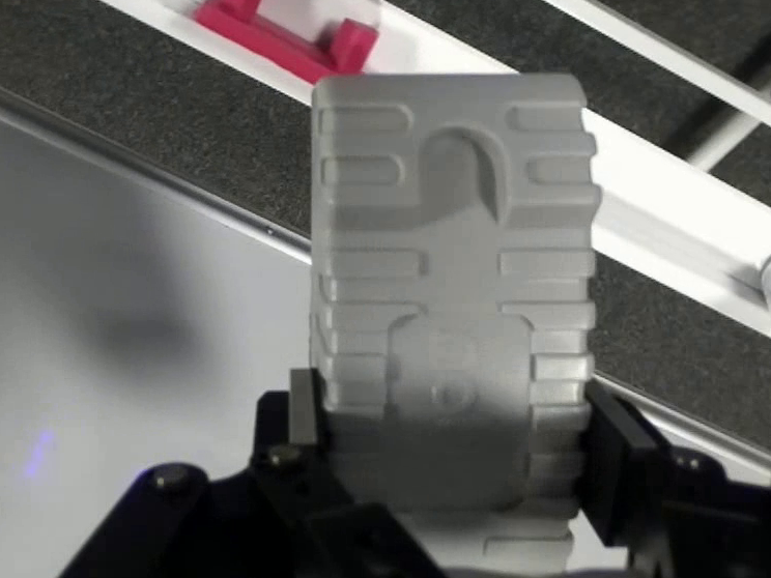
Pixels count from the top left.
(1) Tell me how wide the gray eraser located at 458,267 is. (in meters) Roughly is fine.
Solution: 0.05 meters
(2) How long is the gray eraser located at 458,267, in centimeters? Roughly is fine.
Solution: 9 centimeters
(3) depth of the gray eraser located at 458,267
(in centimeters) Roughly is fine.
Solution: 14 centimeters
